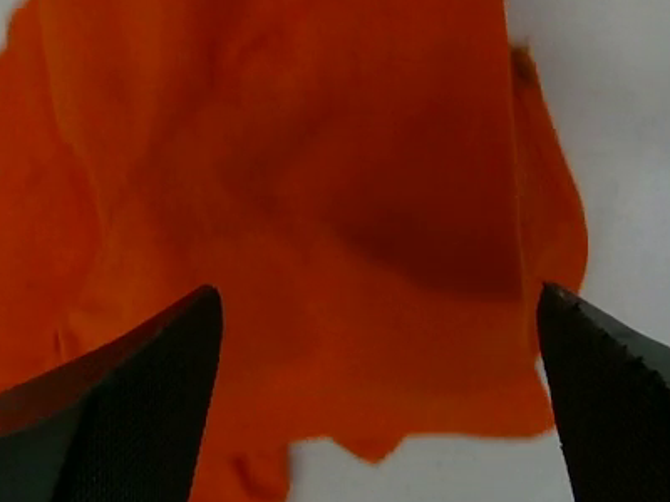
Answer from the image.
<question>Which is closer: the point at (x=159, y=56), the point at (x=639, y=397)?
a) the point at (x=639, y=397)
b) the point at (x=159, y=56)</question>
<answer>a)</answer>
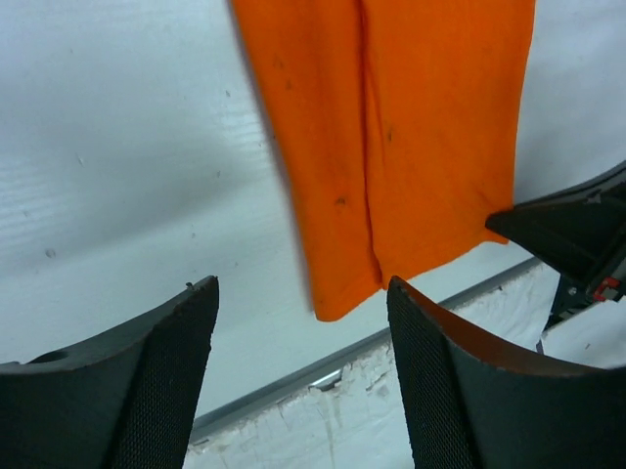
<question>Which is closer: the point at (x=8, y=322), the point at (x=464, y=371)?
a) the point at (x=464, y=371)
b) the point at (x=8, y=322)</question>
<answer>a)</answer>
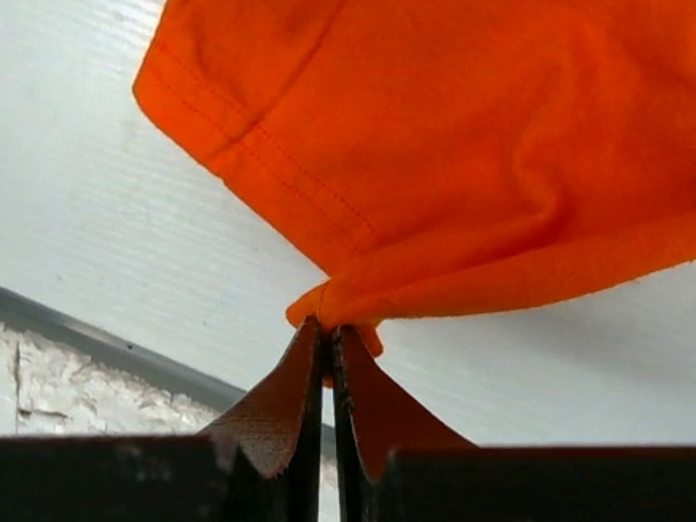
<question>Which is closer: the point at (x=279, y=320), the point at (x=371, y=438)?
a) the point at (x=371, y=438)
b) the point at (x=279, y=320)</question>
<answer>a)</answer>
